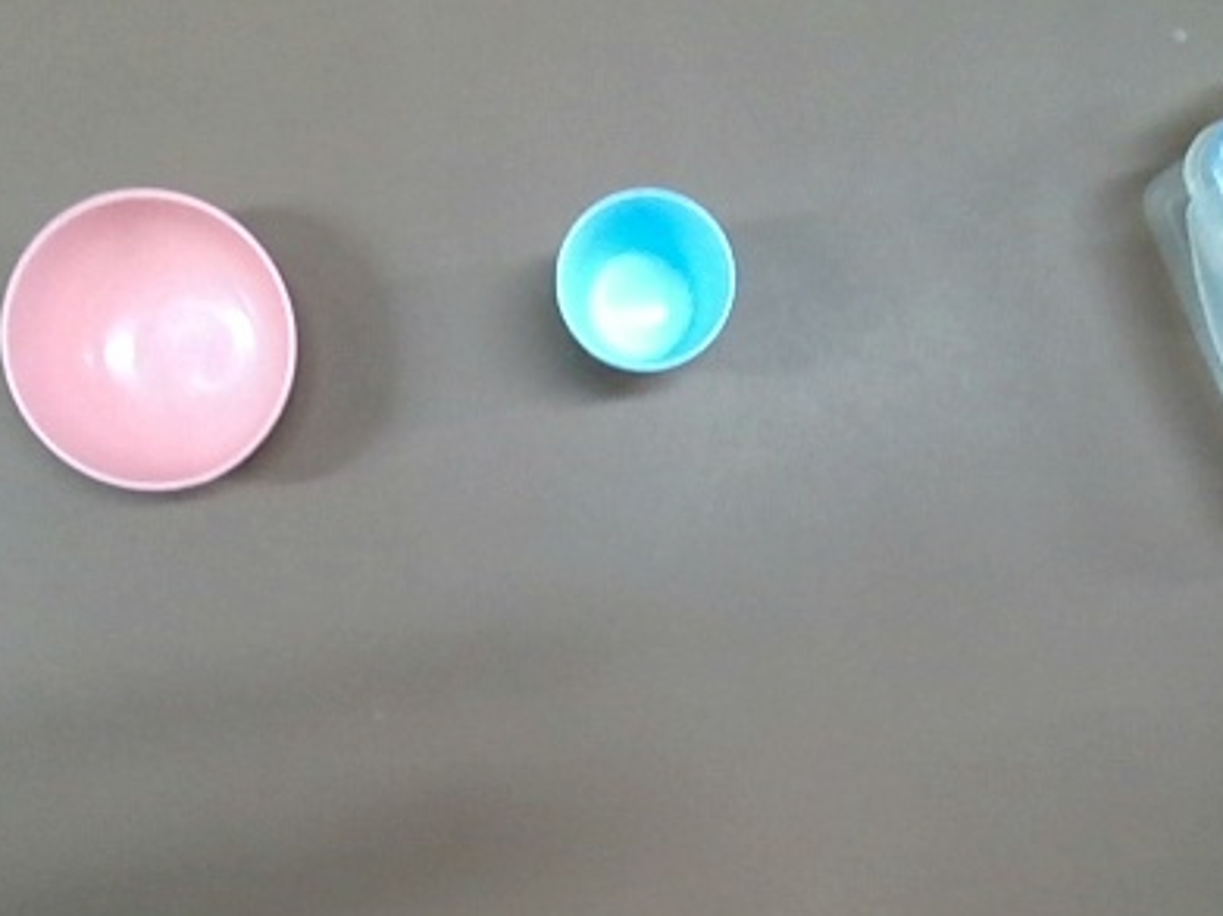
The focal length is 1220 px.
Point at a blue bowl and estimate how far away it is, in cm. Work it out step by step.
Location: (645, 264)
Endpoints: (645, 189), (645, 370)
Apparent size = 370 - 189 = 181 px
Physical size ≈ 9.0 cm
Distance = focal length · physical size / apparent size = 1220 · 9.0 / 181 = 60.7 cm
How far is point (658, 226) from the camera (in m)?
0.563
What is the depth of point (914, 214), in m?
0.594
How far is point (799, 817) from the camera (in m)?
0.624
